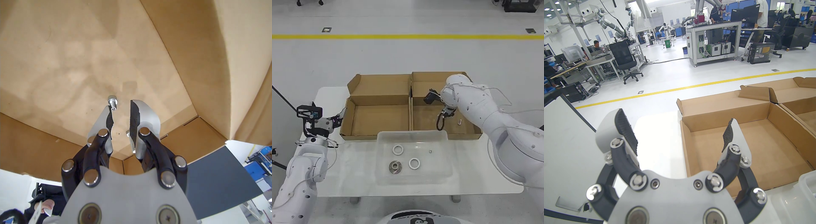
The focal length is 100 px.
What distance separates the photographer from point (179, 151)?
185 millimetres

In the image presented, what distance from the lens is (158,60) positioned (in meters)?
0.119

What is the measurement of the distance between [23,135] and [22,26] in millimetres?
129

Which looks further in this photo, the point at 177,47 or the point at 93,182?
the point at 177,47

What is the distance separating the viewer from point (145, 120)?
0.326 ft

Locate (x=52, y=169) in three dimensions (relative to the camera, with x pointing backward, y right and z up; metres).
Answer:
(-0.132, -0.105, -0.083)

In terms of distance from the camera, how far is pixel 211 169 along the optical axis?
63.5 cm

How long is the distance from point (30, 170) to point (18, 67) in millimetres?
116

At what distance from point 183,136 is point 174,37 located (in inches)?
6.71

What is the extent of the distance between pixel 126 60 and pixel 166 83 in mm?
63

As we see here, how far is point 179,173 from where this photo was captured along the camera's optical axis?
0.063 metres

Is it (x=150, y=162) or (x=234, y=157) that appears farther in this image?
(x=234, y=157)

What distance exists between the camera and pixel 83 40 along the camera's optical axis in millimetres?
94

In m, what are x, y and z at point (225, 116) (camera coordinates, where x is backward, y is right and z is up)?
(-0.110, 0.108, -0.009)

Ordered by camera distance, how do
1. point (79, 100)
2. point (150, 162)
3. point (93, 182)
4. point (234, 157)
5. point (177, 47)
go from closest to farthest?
point (93, 182) < point (150, 162) < point (177, 47) < point (79, 100) < point (234, 157)

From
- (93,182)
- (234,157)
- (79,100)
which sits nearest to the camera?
(93,182)

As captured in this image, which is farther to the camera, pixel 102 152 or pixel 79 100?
pixel 79 100

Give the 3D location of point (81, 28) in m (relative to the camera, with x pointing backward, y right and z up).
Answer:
(-0.089, -0.045, 0.071)

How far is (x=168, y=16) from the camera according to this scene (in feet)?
0.244

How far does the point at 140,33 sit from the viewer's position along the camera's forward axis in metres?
0.099

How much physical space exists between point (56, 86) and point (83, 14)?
78 millimetres

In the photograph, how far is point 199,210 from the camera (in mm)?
568

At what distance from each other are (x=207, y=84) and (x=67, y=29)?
140 millimetres
